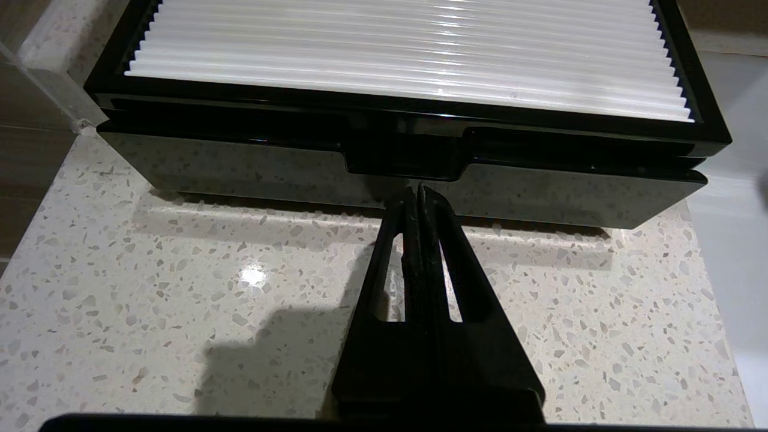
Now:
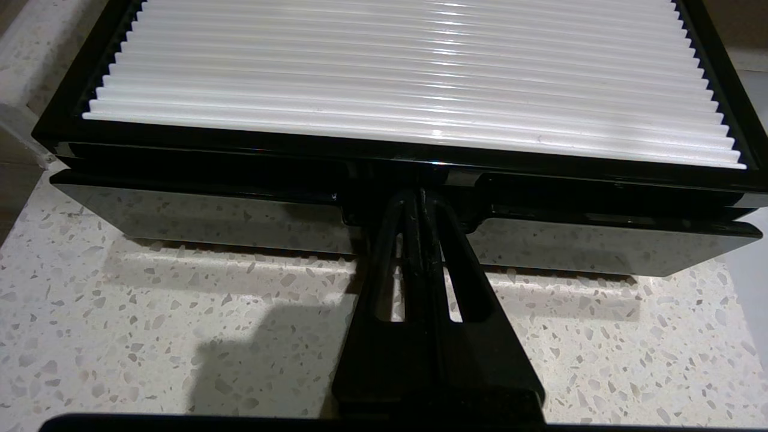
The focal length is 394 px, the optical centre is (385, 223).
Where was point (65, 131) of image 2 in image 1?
[110, 85]
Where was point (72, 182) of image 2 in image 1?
[113, 131]
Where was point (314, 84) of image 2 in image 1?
[320, 49]
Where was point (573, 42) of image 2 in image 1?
[550, 16]
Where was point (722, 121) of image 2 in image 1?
[678, 84]
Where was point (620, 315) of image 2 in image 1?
[594, 265]
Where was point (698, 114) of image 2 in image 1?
[657, 77]
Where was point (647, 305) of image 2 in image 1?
[619, 257]
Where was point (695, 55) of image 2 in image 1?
[658, 28]
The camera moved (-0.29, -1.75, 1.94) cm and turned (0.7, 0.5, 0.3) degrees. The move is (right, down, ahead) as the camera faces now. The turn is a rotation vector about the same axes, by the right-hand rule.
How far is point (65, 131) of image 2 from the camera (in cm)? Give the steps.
Match in image 1: (110, 85)
Lens distortion: small
With the camera's turn undone = (110, 85) rotated by (-0.7, -0.5, -0.3) degrees = (105, 91)
Disparity in x = 105 - 65 = 40 px
Pixels from centre = 105 - 385 = -280 px
Depth = (focal length * move right - pixels from centre * move ahead) / disparity = (394 * (-0.29) - (-280) * 1.94) / 40 = (-114.26 - (-543.2)) / 40 = 428.94 / 40 = 10.7 cm
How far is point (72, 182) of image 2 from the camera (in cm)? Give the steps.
Match in image 1: (113, 131)
Lens distortion: small
With the camera's turn undone = (113, 131) rotated by (-0.7, -0.5, -0.3) degrees = (108, 137)
Disparity in y = 137 - 182 = -45 px
Pixels from centre = 137 - 223 = -86 px
Depth = (focal length * move down - pixels from centre * move ahead) / disparity = (394 * (-1.75) - (-86) * 1.94) / (-45) = (-689.5 - (-166.84)) / (-45) = -522.66 / (-45) = 11.6 cm
